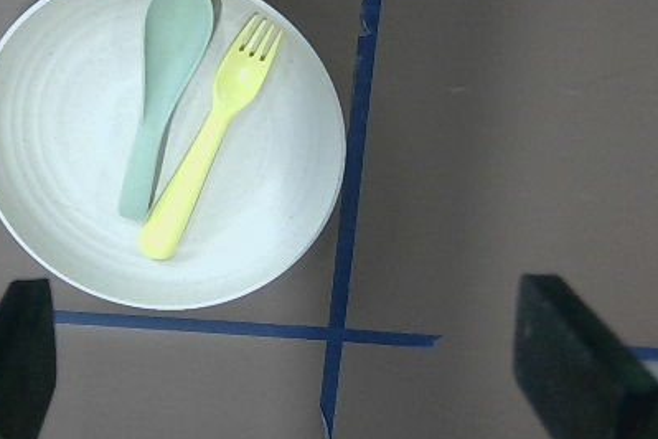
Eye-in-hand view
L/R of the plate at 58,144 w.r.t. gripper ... left
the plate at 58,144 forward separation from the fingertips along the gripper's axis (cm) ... 27.0
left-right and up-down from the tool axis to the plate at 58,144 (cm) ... left: 11.3, then down: 3.8
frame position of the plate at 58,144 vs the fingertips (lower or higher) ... higher
